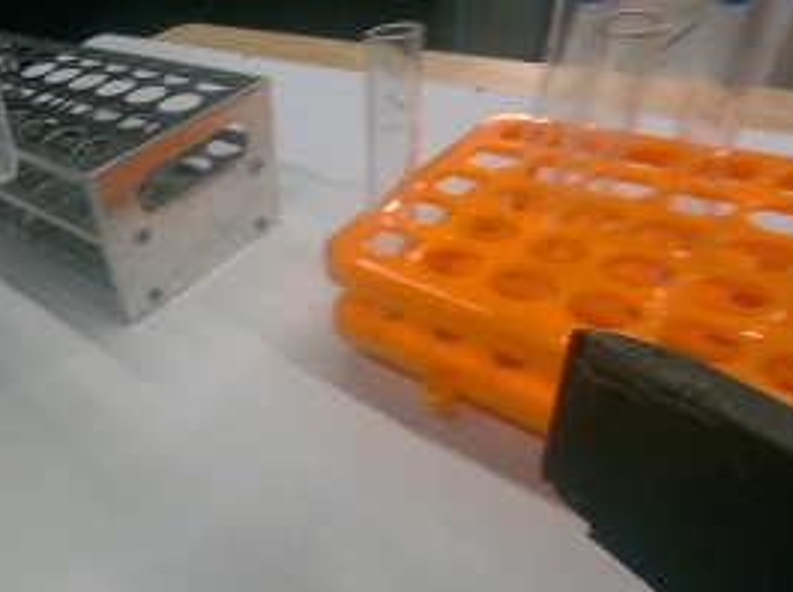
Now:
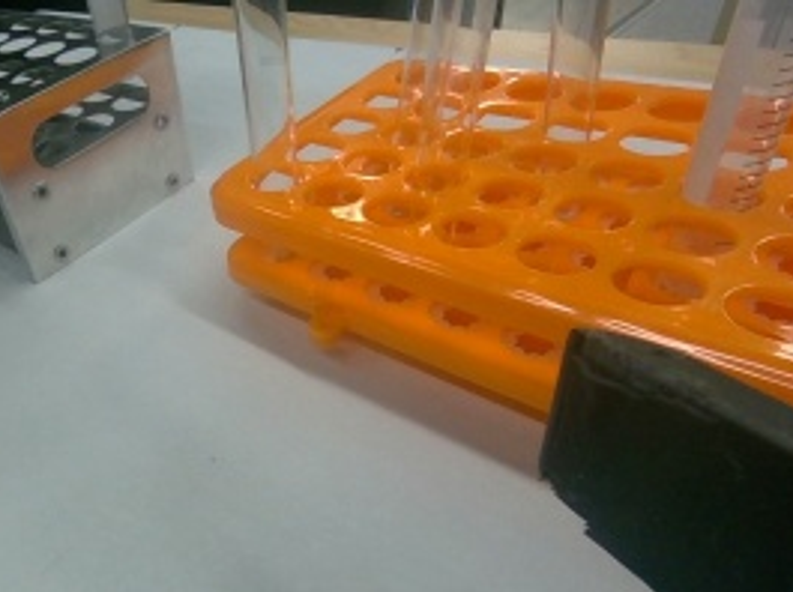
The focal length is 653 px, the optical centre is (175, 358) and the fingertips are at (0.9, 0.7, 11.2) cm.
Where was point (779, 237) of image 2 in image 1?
out of view
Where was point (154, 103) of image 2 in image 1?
[250, 148]
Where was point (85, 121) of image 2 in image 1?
[182, 162]
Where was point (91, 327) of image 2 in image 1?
[189, 374]
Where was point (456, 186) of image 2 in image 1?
[575, 256]
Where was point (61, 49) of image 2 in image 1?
[163, 94]
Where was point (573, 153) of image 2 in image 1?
[699, 227]
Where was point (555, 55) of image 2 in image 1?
[686, 120]
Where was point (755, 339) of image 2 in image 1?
out of view
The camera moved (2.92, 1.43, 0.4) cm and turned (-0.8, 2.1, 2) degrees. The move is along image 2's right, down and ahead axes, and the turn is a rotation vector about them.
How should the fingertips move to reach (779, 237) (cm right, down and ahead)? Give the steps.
In image 1: out of view, so can't triangulate
Depth ≈ 15.3 cm
Right of the camera ≈ 14.3 cm
Down from the camera ≈ -2.9 cm
From the fingertips = (right, down, depth) − fingertips = (14.3, -2.9, 15.3) − (0.9, 0.7, 11.2) = (13.4, -3.6, 4.1) cm
Would the fingertips close on that exact spot? no
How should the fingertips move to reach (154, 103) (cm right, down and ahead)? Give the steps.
In image 1: (250, 148)
Lens distortion: small
Without the rotation = (250, 148) rotated by (0.8, -2.1, -2) degrees = (219, 137)
Shift in x = 219 − 154 = 65 px
Pixels from centre = 219 − 175 = 44 px
Depth = (focal length × move right − pixels from centre × move ahead) ÷ shift = (653 × 2.92 − 44 × 0.4) ÷ 65 = (1906.76 − 17.6) ÷ 65 = 1889.16 ÷ 65 = 29.1 cm
Right of the camera = (x − centre x) × depth ÷ focal length = (154 − 175) × 29.1 ÷ 653 = -0.9 cm
Down from the camera = (y − centre y) × depth ÷ focal length = (103 − 358) × 29.1 ÷ 653 = -11.4 cm
From the fingertips = (right, down, depth) − fingertips = (-0.9, -11.4, 29.1) − (0.9, 0.7, 11.2) = (-1.8, -12.1, 17.9) cm
Would the fingertips close on that exact spot? no
